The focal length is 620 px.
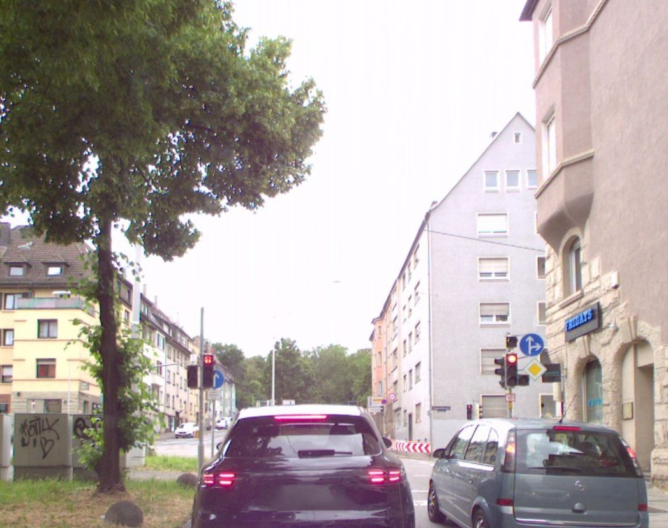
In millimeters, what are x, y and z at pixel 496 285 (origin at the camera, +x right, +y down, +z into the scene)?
(9450, 1450, 37578)

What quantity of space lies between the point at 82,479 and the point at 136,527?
4.48m

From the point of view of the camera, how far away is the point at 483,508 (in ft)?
20.6

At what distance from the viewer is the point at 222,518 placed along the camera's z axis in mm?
4621

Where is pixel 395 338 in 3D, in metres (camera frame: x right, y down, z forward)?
(5.12, 6.38, 52.93)

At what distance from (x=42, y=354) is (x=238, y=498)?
4649 centimetres

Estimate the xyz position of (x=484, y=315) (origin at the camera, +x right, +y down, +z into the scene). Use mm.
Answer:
(8757, 3110, 37155)

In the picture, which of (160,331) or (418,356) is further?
(160,331)

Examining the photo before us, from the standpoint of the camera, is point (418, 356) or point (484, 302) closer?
point (484, 302)

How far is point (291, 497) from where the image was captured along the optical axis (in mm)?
4702

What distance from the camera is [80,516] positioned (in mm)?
7546

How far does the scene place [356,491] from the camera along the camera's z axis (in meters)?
4.75

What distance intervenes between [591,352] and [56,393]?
4071 cm

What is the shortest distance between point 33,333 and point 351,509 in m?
47.6

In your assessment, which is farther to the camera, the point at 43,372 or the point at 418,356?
the point at 43,372

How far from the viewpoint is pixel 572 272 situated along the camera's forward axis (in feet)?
57.8

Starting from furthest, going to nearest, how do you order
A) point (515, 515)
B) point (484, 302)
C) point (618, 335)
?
point (484, 302)
point (618, 335)
point (515, 515)

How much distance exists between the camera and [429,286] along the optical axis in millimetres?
38278

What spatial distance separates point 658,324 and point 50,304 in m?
44.4

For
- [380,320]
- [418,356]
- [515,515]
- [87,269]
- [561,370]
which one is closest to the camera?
[515,515]

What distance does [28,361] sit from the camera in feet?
150

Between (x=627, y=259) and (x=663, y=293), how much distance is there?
1.70 metres

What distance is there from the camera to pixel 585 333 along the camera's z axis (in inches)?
623
